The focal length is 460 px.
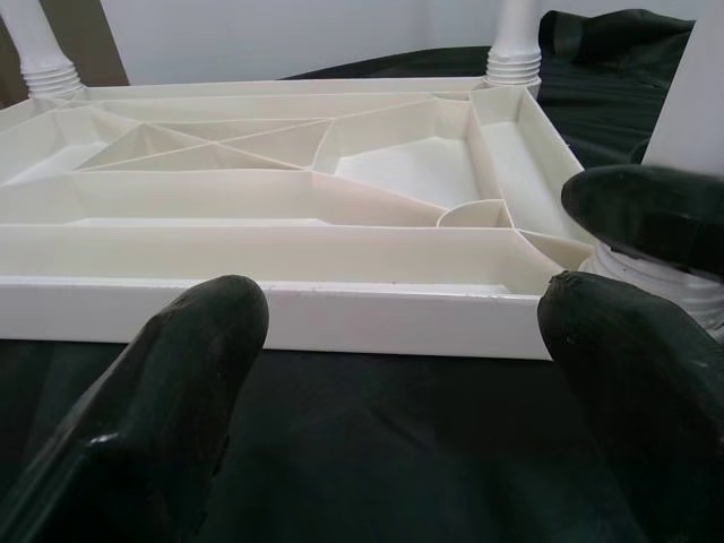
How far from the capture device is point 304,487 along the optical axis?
13.8cm

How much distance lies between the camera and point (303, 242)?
0.188m

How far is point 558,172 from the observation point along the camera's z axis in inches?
9.84

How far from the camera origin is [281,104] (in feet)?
1.142

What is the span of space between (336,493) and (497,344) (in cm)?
7.2

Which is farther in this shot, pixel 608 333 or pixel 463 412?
pixel 463 412

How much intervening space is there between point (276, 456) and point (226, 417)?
7.7 centimetres

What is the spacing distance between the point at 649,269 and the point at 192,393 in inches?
4.78

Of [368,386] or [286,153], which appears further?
[286,153]

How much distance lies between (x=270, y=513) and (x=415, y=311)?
75 millimetres

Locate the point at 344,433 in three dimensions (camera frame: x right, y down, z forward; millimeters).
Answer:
(-8, 54, 151)

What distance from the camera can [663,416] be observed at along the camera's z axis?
2.50 inches

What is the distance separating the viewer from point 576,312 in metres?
0.085

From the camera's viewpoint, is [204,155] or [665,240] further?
[204,155]

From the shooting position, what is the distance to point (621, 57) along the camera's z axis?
1.679 feet

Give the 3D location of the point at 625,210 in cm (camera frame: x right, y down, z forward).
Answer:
(7.2, -1.7, 12.5)

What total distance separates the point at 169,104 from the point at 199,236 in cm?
22.2

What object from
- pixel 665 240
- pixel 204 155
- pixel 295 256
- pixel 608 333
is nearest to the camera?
pixel 608 333

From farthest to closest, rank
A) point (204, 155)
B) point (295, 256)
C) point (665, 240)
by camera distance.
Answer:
point (204, 155)
point (295, 256)
point (665, 240)

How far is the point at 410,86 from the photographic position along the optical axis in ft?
1.180

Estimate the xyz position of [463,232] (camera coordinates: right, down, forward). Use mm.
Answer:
(38, -16, 181)

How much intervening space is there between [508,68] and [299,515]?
34.8 centimetres

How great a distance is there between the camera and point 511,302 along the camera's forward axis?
0.471 ft
